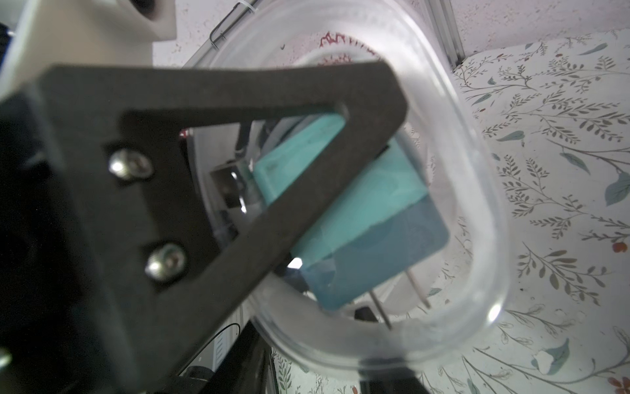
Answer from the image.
What's the range from the camera to the surface at (x=568, y=210)? Use a full sentence. Along the camera's viewing axis, the surface at (x=568, y=210) is 23.6 centimeters out.
In this picture, how far from the camera is the surface at (x=469, y=58)? Use a full sentence. From the lens, the surface at (x=469, y=58) is about 50.9 centimeters away.
From where this photo was taken, how far away is the surface at (x=529, y=299)? Use a full sentence. From the lens, the surface at (x=529, y=299) is about 21.5 centimeters away.
